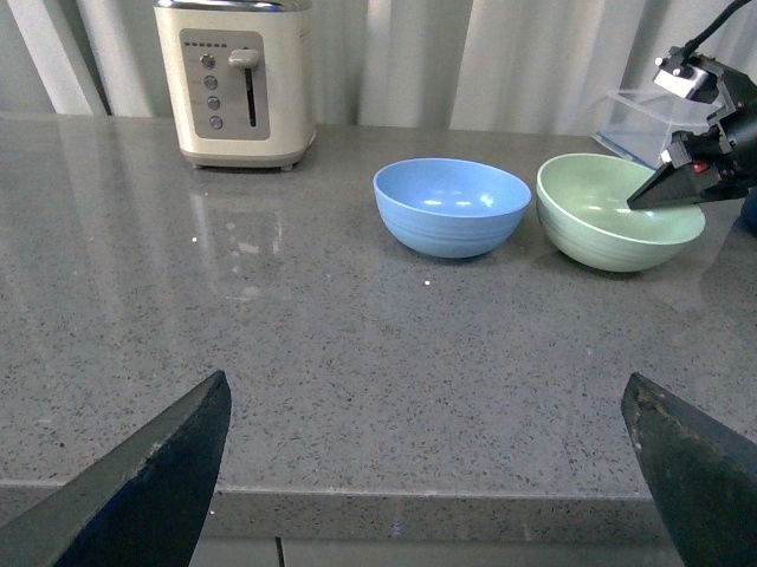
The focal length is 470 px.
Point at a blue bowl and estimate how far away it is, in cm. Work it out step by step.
Pixel: (464, 221)
Edge pixels: (379, 208), (525, 208)
Size in pixels = 525 - 379 = 146 px
True size ≈ 11.7 cm
Depth = focal length * true size / size in pixels = 470 * 11.7 / 146 = 37.7 cm
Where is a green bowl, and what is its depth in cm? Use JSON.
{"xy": [584, 189], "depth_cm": 47.0}
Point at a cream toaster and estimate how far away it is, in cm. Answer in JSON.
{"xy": [238, 62], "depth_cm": 47.7}
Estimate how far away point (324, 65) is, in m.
0.757
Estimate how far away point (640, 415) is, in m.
0.095
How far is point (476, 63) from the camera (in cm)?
73.7
